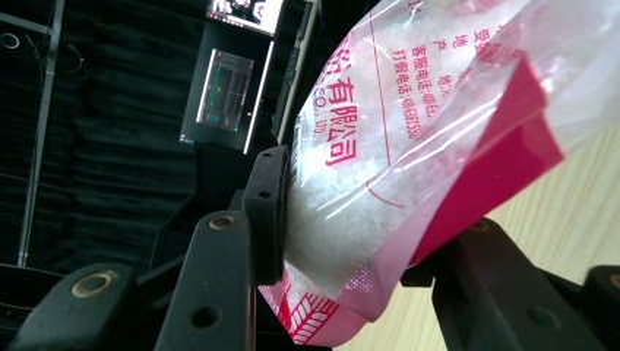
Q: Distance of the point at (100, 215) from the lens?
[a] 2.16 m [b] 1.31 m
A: [a] 2.16 m
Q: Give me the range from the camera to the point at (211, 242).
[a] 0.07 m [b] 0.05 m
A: [a] 0.07 m
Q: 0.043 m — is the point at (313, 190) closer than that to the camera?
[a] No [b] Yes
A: [a] No
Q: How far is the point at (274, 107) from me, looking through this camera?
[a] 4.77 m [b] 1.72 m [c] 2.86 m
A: [b] 1.72 m
